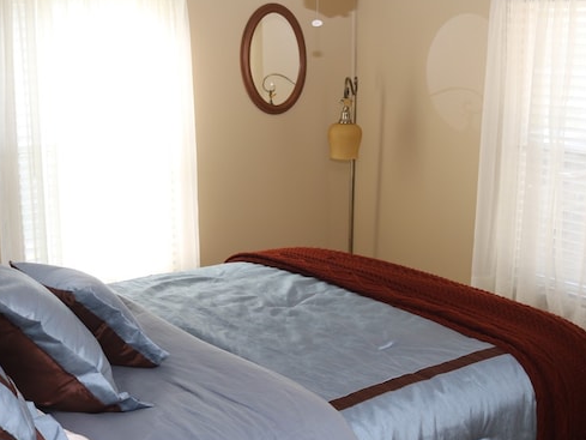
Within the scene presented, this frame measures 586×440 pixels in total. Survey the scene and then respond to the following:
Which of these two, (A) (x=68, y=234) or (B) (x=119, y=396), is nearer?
(B) (x=119, y=396)

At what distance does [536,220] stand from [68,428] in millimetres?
2823

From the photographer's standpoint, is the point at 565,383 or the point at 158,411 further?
the point at 565,383

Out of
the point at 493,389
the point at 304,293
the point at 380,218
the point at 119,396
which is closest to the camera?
the point at 119,396

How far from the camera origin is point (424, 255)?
4.87 m

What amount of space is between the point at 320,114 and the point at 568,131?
171cm

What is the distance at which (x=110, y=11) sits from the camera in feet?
13.6

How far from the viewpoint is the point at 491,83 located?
4.20m

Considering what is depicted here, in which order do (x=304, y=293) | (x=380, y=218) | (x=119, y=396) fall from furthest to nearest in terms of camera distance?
(x=380, y=218) > (x=304, y=293) > (x=119, y=396)

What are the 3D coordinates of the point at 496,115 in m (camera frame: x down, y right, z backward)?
(-0.54, 1.05, -4.20)

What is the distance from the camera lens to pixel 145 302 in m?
2.97

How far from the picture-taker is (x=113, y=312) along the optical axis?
7.38 ft

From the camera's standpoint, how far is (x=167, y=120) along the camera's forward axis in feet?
14.4

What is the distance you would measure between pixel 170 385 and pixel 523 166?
101 inches

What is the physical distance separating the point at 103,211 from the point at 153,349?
2142 mm

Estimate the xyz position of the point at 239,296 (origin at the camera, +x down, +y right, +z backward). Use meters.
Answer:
(0.29, -0.20, -3.06)

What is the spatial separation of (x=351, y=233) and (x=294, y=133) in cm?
71

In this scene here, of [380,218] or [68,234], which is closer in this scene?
[68,234]

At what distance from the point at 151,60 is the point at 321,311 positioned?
1974mm

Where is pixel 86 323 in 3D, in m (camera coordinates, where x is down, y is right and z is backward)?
(0.28, -0.56, -2.25)

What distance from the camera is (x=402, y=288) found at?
3.09 meters

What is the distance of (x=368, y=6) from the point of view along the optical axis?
16.4ft

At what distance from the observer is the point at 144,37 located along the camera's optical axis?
4.25 metres
